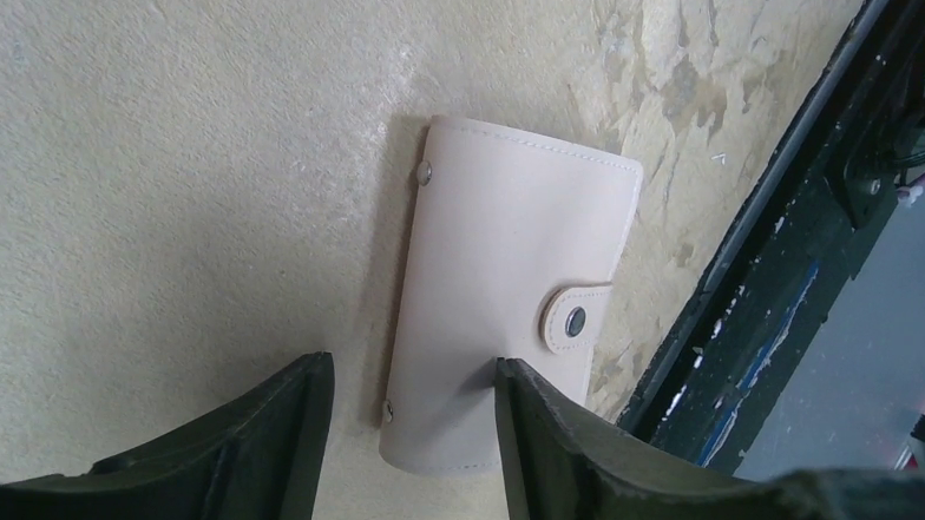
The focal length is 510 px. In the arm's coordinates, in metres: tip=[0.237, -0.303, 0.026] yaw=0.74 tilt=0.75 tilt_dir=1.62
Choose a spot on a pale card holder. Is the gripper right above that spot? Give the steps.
Pale card holder: at (526, 196)
Going straight down, the gripper lands at: (413, 365)
Offset right in the image ≈ 0.030 m
Offset up in the image ≈ 0.049 m
Image right, in the arm's axes = (cos(yaw), sin(yaw)) = (cos(0.74), sin(0.74)) = (0.738, 0.674)
Image up, in the arm's axes = (-sin(yaw), cos(yaw)) = (-0.674, 0.738)
Move = offset right × image right + offset up × image up = 0.030 × (0.738, 0.674) + 0.049 × (-0.674, 0.738) = (-0.011, 0.056) m
New position = tip + move = (0.237, -0.303) + (-0.011, 0.056) = (0.226, -0.247) m
Distance to move = √((-0.011)² + 0.056²) = 0.057 m
Lined up (within 0.02 m)? 0.057 ≥ 0.02, so no
